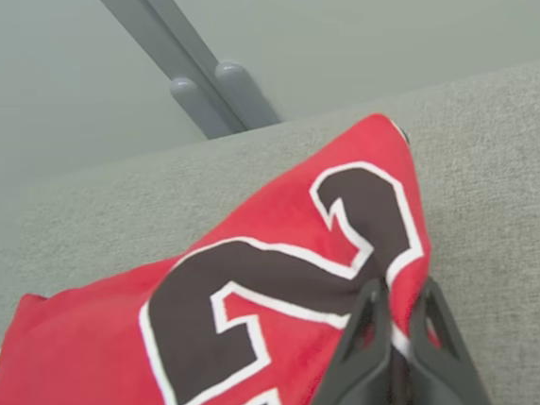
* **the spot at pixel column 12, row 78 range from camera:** 68.5 cm
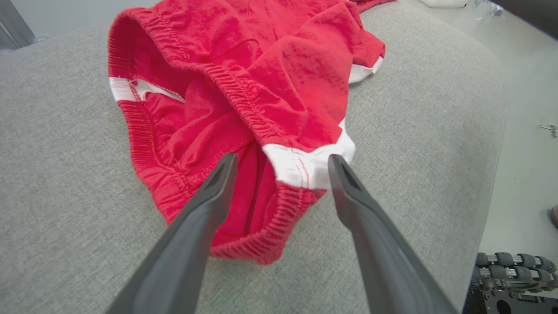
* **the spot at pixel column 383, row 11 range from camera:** 36.1 cm
